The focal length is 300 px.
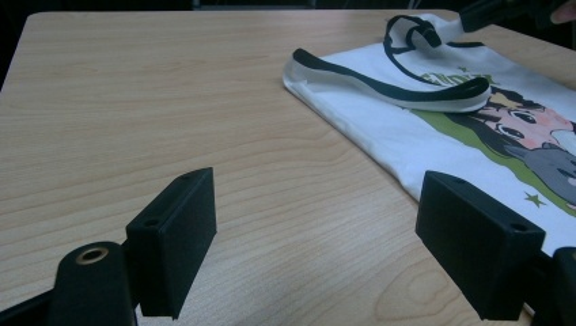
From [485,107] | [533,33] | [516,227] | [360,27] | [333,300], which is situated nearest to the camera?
[516,227]

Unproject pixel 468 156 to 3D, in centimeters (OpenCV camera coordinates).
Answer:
(13.4, -0.5, 21.9)

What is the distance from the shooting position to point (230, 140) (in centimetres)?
20.8

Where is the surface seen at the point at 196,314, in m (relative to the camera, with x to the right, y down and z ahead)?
(-0.037, 0.060, 0.117)

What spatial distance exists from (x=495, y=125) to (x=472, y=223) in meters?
0.24

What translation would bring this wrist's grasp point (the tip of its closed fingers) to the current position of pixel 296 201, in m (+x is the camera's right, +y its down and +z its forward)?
(-0.005, 0.015, 0.057)

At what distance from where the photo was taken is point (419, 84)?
1.014 feet

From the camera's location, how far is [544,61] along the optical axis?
0.45 meters

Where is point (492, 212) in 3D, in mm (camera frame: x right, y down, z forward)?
(49, 12, 71)

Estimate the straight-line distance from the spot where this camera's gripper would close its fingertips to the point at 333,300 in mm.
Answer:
55

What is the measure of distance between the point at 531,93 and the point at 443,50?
0.12 m

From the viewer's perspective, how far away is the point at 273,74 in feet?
0.99

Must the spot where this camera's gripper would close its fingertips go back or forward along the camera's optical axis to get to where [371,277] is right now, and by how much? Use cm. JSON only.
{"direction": "forward", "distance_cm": 2.4}

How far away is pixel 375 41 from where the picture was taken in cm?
42.7

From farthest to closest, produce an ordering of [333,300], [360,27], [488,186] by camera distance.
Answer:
[360,27], [488,186], [333,300]

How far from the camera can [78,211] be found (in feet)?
0.49

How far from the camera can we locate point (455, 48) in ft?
1.41

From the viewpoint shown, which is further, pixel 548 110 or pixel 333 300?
pixel 548 110

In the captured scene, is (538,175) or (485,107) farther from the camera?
(485,107)

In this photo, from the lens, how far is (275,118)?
23.6 centimetres

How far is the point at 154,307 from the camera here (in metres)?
0.07

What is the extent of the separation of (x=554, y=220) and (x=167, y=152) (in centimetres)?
24.4

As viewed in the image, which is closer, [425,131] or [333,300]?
[333,300]

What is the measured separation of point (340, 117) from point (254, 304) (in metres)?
0.16

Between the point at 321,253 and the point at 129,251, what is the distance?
3.88 inches

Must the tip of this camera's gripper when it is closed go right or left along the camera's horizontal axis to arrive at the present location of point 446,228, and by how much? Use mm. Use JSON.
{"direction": "right", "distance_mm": 36}

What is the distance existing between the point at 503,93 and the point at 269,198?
309 mm
